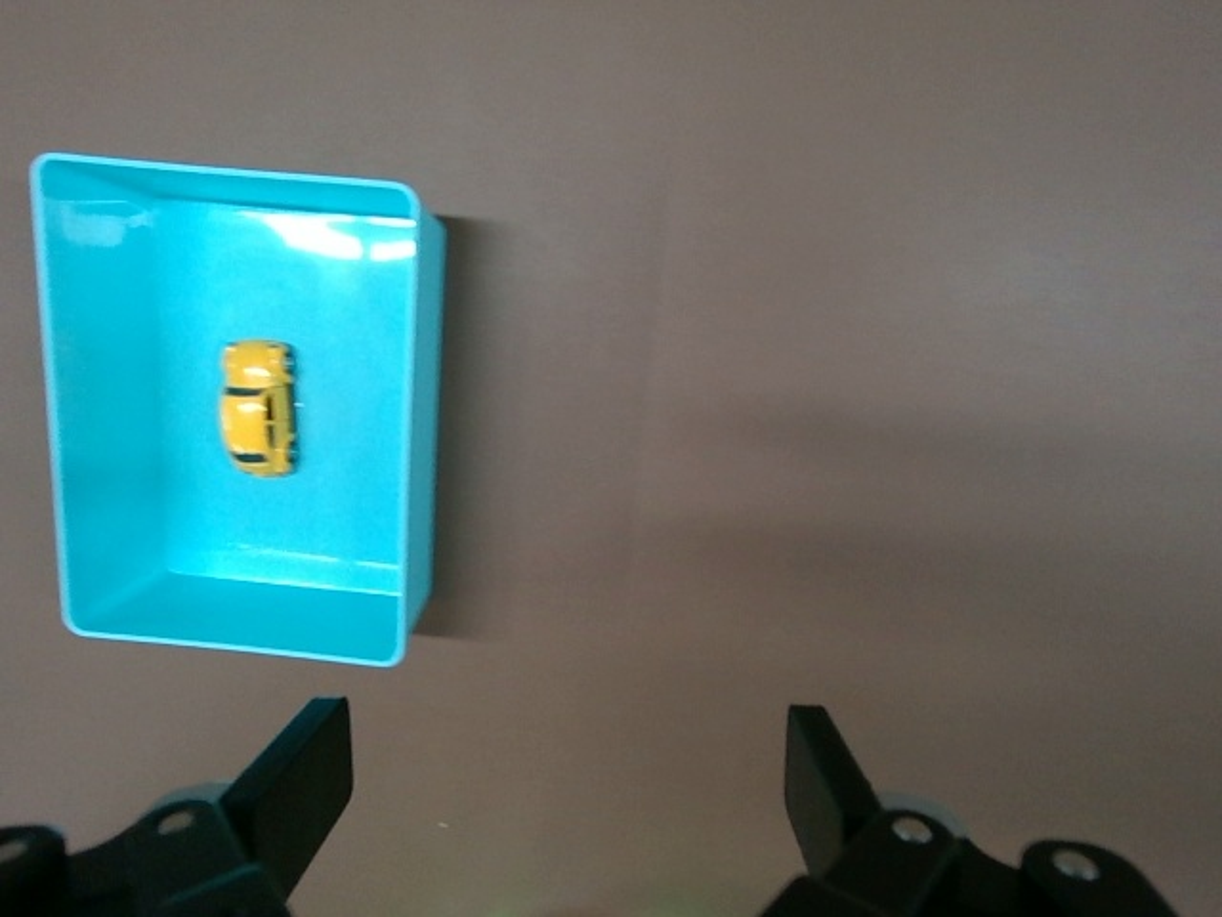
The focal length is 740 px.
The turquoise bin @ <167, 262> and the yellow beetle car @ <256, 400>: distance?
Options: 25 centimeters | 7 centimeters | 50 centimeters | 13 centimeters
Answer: 13 centimeters
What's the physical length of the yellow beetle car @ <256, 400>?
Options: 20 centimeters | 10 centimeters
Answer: 10 centimeters
